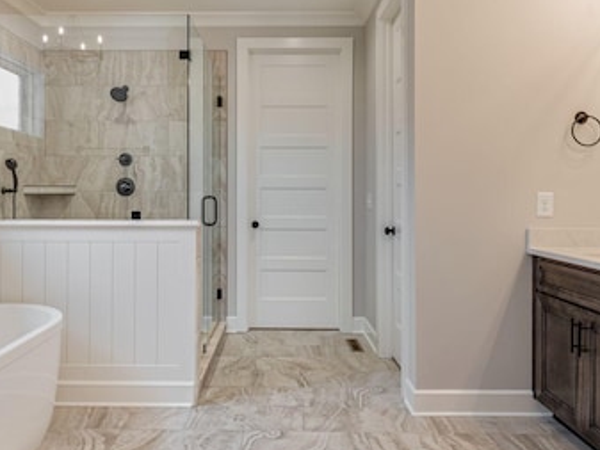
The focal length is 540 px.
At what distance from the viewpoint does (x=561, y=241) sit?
2.70m

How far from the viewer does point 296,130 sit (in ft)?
14.2

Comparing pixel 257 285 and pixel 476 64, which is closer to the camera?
pixel 476 64

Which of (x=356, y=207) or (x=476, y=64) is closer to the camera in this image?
(x=476, y=64)

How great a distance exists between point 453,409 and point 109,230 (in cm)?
196

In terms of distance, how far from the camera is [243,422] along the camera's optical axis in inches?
108

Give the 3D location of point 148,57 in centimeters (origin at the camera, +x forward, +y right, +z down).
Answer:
(345, -99, -110)

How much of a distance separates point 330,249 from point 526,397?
6.36 feet

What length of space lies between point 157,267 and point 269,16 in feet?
7.57

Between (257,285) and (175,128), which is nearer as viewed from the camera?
(175,128)

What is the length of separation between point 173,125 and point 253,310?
173cm

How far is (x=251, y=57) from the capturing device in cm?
425

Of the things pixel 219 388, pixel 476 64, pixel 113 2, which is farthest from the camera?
pixel 113 2

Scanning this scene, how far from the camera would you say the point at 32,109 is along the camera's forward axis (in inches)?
135

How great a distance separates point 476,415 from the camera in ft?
9.14

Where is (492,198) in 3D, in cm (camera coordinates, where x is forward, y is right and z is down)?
(269, 95, -14)

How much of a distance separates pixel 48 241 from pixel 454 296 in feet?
6.88

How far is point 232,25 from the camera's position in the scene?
4174 mm

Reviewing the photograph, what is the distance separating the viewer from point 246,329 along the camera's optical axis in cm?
439

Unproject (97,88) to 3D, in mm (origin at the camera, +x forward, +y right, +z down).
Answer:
(3409, -1309, -889)

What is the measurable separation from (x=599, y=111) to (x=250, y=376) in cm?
243

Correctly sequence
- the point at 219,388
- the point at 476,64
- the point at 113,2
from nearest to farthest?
1. the point at 476,64
2. the point at 219,388
3. the point at 113,2

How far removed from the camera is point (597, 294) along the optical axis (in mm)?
2230
